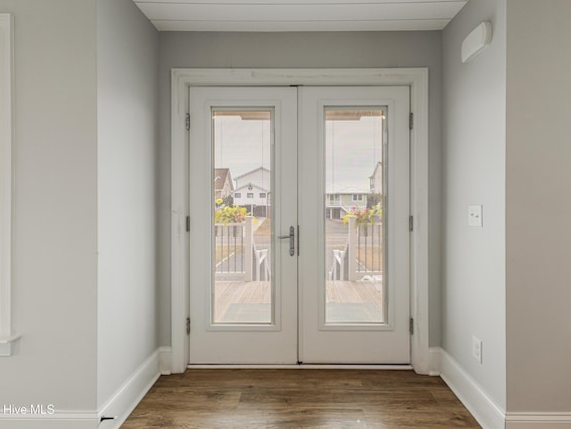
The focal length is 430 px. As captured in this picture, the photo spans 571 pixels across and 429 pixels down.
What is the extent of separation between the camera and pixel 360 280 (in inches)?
126

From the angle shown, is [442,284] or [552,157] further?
[442,284]

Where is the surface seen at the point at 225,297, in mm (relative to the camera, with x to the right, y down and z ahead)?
(-448, 620, 3203)

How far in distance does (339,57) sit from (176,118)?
49.1 inches

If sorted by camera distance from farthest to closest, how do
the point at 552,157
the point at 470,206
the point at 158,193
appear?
the point at 158,193
the point at 470,206
the point at 552,157

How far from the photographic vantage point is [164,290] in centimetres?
311

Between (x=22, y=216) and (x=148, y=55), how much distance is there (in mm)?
1358

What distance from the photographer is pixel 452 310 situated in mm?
2910

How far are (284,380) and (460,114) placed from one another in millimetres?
2114

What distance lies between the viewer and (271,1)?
2.59 m

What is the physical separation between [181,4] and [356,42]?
1231mm

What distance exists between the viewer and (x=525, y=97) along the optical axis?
215 cm

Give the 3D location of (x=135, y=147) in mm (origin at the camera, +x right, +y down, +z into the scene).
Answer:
(-922, -414, 2651)

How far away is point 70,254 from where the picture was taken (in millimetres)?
2151

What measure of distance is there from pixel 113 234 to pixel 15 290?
53cm

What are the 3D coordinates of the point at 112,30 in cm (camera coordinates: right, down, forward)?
(-93, -99, 233)

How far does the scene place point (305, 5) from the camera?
265cm

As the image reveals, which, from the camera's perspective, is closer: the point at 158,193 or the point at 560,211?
the point at 560,211

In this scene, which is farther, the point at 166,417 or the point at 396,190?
the point at 396,190

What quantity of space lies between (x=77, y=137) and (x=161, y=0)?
41.4 inches

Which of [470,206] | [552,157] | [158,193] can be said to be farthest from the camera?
[158,193]

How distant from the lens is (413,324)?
3.14 meters

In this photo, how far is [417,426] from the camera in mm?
2364
